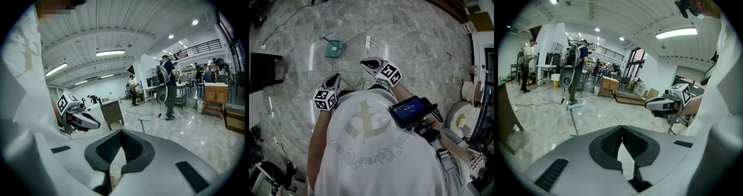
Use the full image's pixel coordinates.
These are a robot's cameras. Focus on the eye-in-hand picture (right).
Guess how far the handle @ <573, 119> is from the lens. 0.344 metres
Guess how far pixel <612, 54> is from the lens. 5.700 metres
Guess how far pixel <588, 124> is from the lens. 0.943 metres
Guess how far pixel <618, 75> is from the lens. 2.807 metres
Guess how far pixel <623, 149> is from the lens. 0.738 metres
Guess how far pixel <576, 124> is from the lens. 0.826 metres
